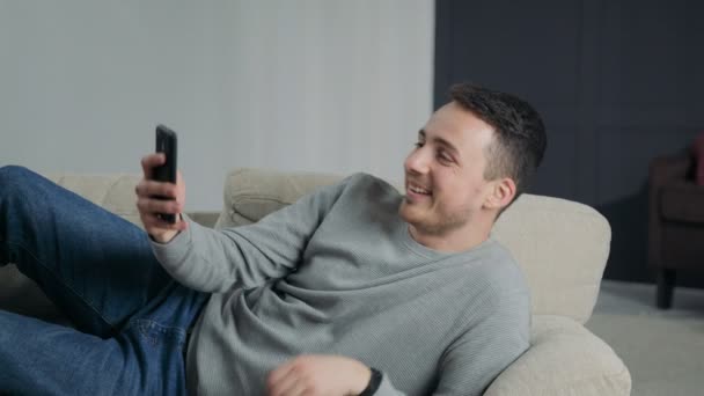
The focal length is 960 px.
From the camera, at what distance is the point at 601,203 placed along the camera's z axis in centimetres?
456

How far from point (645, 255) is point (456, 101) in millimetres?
3122

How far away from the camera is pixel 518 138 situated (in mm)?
1644

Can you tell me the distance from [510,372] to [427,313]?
19cm

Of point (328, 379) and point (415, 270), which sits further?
point (415, 270)

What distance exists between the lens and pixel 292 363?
125cm

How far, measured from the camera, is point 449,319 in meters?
1.51

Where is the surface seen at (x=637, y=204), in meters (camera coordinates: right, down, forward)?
(1.33, 0.03, 4.50)

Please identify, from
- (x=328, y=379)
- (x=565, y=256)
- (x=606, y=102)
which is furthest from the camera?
(x=606, y=102)

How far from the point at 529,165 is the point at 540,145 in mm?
41

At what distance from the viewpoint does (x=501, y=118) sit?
5.31 ft

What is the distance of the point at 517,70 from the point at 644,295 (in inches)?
48.8

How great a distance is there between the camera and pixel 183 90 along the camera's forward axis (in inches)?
164

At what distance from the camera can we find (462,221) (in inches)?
64.2

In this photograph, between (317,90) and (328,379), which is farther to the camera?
(317,90)

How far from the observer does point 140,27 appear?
386 cm

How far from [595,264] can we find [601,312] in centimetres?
228

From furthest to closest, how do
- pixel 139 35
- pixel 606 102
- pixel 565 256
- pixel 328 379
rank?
1. pixel 606 102
2. pixel 139 35
3. pixel 565 256
4. pixel 328 379

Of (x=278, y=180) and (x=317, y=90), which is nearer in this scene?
(x=278, y=180)

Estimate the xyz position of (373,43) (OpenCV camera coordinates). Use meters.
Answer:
(0.11, -0.79, 4.93)

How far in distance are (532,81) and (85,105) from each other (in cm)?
218

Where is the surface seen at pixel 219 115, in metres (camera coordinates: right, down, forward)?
(-0.62, -0.38, 4.47)

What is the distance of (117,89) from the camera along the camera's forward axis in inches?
147
